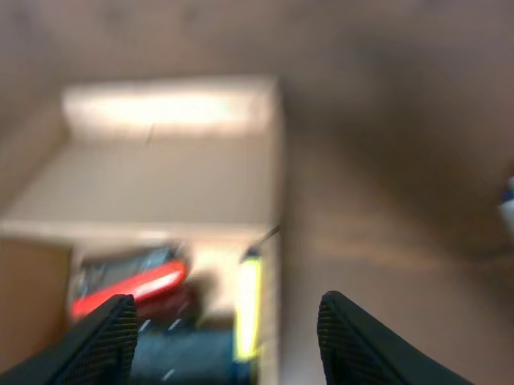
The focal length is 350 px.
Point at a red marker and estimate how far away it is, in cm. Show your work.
Location: (148, 283)
Endpoints: (72, 314), (186, 268)
Span in the image = √((186 - 72)² + (314 - 268)²) = 123 px
Actual span ≈ 10.8 cm
Depth = focal length × actual span / span in the image = 350 × 10.8 / 123 = 30.7 cm
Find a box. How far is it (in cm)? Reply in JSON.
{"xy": [138, 165], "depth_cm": 28.6}
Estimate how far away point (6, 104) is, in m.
0.376
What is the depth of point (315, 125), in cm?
33.4
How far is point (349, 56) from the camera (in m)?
0.346
